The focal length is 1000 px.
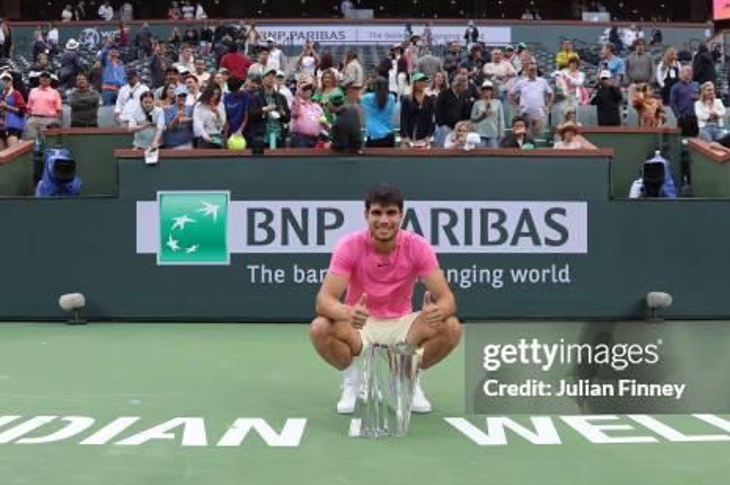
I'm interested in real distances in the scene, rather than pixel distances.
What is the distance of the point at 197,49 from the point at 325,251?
1899 centimetres

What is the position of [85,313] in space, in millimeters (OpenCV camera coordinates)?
(-3790, 959, 13583)

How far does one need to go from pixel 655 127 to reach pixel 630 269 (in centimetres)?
416

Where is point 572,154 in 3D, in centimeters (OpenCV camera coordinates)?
(283, -120, 1361)

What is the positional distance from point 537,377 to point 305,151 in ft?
25.0

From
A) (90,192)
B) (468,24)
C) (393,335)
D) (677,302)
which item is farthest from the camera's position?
(468,24)

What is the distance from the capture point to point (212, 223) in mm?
13583

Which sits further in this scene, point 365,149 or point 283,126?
point 283,126

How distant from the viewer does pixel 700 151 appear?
15048 millimetres

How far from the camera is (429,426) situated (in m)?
6.99

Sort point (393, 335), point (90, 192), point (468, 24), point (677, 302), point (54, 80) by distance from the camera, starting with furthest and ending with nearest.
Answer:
point (468, 24) > point (54, 80) > point (90, 192) > point (677, 302) > point (393, 335)

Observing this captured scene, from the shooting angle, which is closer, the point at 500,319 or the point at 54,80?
the point at 500,319

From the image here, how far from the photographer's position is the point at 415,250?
7.09m

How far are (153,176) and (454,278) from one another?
171 inches

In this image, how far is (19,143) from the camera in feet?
51.0

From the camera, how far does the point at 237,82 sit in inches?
662

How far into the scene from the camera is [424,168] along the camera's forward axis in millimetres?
13551

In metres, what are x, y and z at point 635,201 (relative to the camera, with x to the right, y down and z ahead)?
(3.68, -0.56, 13.57)

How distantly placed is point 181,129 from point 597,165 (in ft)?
20.0

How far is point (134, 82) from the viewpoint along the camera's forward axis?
17392 millimetres

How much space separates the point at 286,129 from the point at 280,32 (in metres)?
18.8

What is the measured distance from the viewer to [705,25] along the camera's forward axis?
34.4m

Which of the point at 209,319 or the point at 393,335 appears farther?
the point at 209,319
